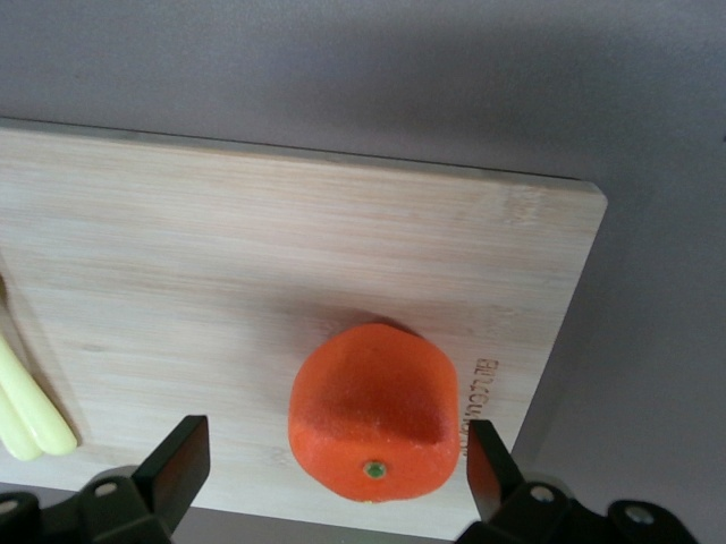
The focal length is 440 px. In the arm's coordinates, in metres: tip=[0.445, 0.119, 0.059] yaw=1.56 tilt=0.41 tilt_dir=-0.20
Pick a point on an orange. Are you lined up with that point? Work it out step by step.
Orange: at (374, 409)
Going straight down, the gripper lands at: (338, 443)
Offset right in the image ~ 0.013 m
Offset up in the image ~ 0.016 m
Image right, in the arm's axes = (cos(yaw), sin(yaw)) = (cos(1.56), sin(1.56)) = (0.011, 1.000)
Image up, in the arm's axes = (-sin(yaw), cos(yaw)) = (-1.000, 0.011)
Move = offset right * image right + offset up * image up = 0.013 * (0.011, 1.000) + 0.016 * (-1.000, 0.011) = (-0.016, 0.013) m
Goal = tip + move = (0.445, 0.119) + (-0.016, 0.013) = (0.429, 0.132) m
Distance to move = sqrt((-0.016)**2 + 0.013**2) = 0.021 m
Lined up (within 0.02 m)? 0.021 >= 0.02, so no
